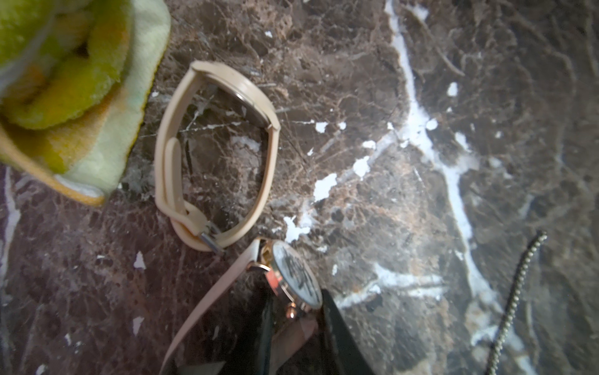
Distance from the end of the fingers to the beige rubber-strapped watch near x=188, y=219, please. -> ~5.7 centimetres
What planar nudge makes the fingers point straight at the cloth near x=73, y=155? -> left 11.0 centimetres / up 5.2 centimetres
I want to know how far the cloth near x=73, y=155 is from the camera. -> ~10.4 centimetres
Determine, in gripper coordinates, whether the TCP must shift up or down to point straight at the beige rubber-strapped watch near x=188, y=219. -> up
